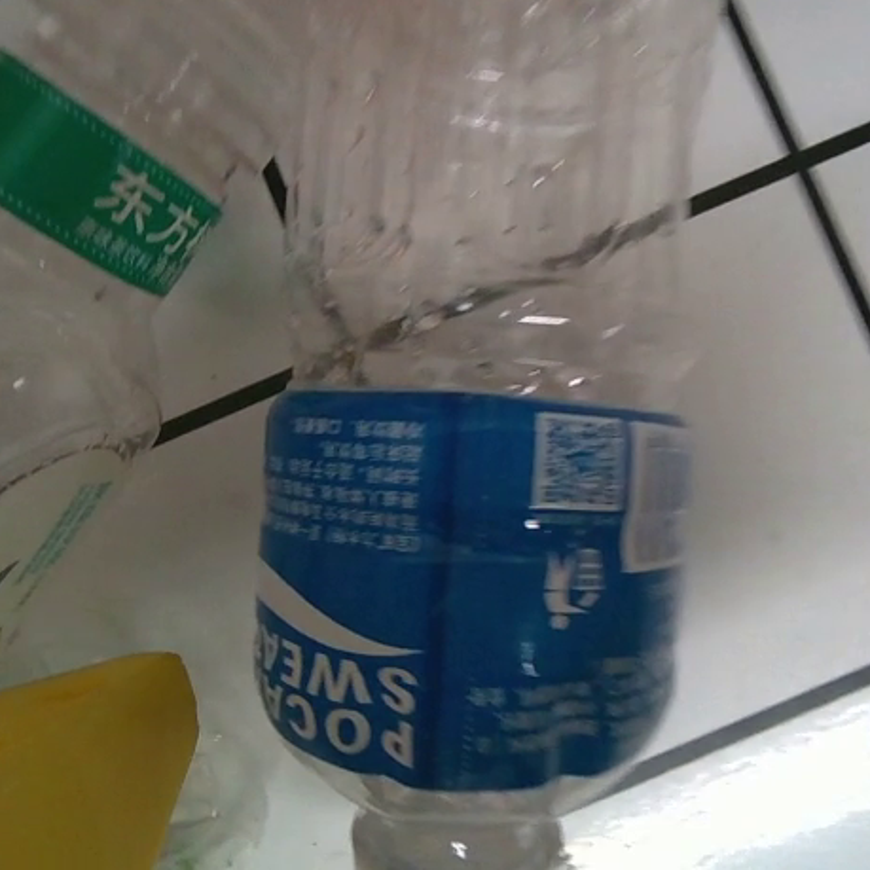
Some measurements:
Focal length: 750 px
Turned upside down, would this picture show the green-labelled bottle at [84, 196] on the gripper's left?
no
To nudge the green-labelled bottle at [84, 196] with the gripper, which way should the gripper head, left or right, from the camera's view?
left
